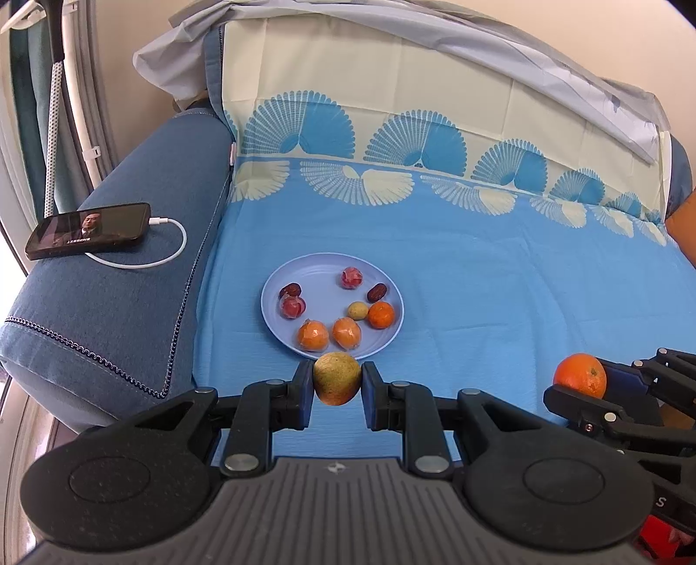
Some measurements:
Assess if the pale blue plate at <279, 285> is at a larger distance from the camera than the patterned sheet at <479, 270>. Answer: No.
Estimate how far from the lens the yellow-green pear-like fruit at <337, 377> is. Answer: Around 13.3 cm.
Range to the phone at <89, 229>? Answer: Around 28.2 cm.
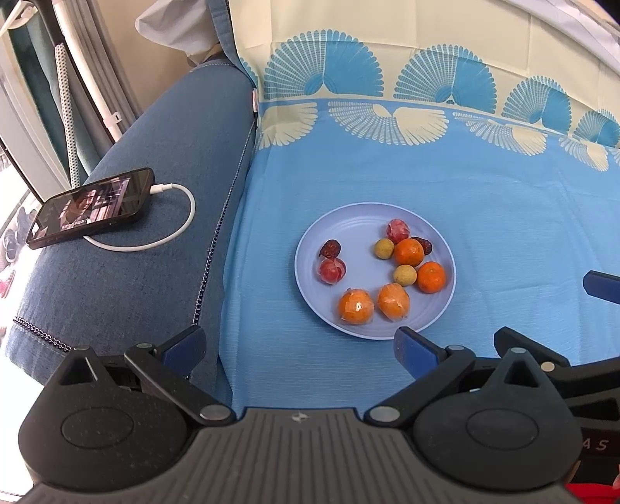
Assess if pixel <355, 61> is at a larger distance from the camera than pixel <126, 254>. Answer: Yes.
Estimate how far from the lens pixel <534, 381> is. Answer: Around 6.3 cm.
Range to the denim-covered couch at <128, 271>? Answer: Around 22.3 cm.
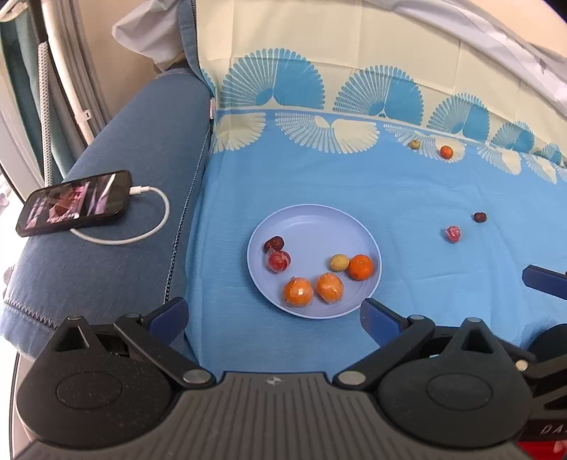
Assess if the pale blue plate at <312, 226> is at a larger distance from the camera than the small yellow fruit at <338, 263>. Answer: Yes.
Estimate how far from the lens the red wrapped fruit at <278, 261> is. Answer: Around 36.9 cm.
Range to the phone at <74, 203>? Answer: Around 23.6 cm.
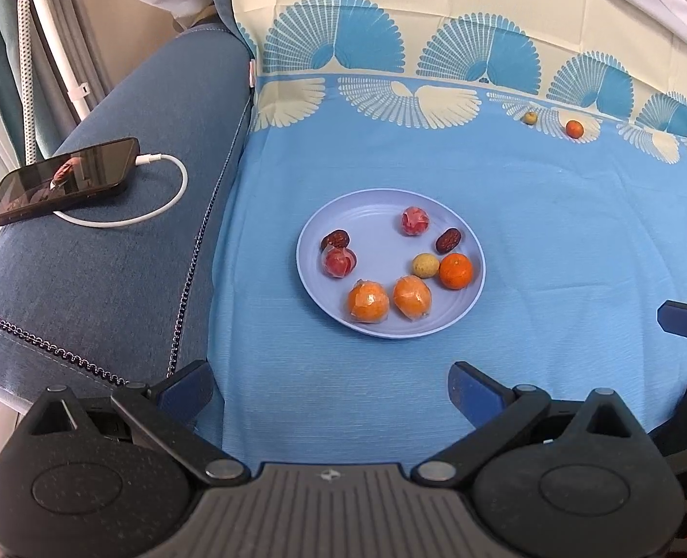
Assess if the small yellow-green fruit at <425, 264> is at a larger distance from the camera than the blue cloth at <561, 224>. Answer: No.
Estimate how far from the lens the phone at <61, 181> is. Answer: Around 22.9 cm.
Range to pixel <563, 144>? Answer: Around 54.5 cm.
